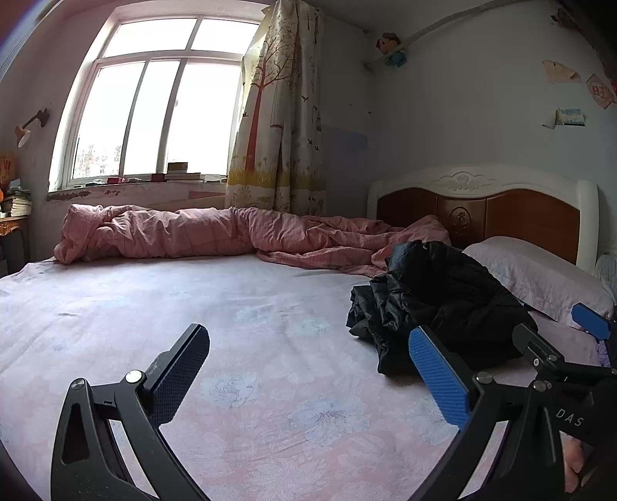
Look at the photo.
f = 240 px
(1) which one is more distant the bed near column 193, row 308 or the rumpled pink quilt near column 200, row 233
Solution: The rumpled pink quilt
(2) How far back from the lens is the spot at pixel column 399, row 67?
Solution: Roughly 123.5 centimeters
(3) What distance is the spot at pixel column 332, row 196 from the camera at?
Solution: Roughly 153.7 centimeters
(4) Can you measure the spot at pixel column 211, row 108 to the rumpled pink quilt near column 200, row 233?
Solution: Roughly 94.2 centimeters
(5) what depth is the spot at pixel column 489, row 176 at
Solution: Roughly 82.2 centimeters
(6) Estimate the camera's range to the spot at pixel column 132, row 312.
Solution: Roughly 37.1 centimeters
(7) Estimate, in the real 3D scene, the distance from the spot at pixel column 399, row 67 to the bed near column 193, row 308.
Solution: Roughly 194.7 centimeters
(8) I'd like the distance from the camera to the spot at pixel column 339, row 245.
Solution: Roughly 91.0 centimeters
